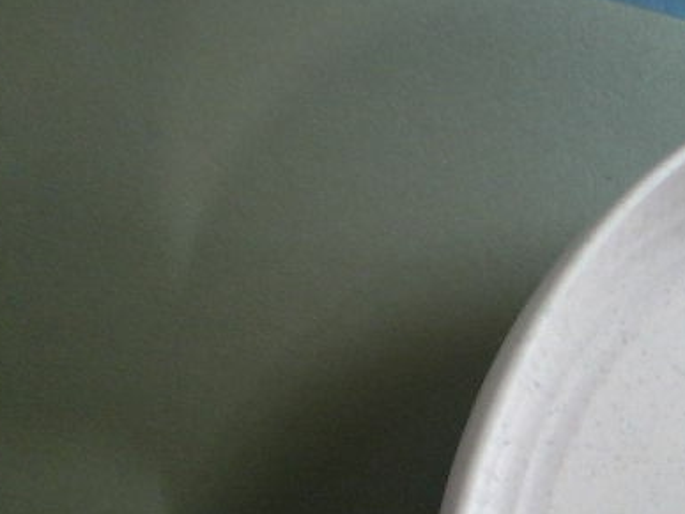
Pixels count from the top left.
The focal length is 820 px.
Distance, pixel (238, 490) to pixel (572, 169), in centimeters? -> 12.6 cm
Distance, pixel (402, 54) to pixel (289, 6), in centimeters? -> 3.2 cm
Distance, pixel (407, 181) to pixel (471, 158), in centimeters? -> 2.0 cm
